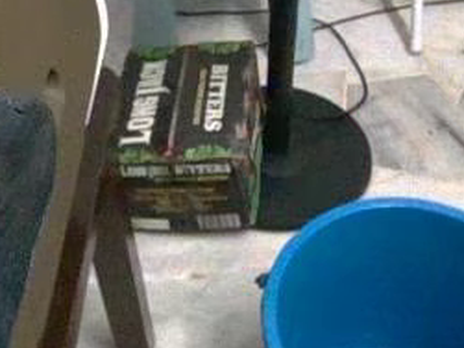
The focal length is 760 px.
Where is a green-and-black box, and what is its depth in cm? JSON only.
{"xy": [187, 152], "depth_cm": 91.6}
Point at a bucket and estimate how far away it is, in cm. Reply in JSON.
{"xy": [420, 337], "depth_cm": 84.4}
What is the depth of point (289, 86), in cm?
101.5
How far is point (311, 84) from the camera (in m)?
1.23
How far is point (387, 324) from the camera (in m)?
0.85
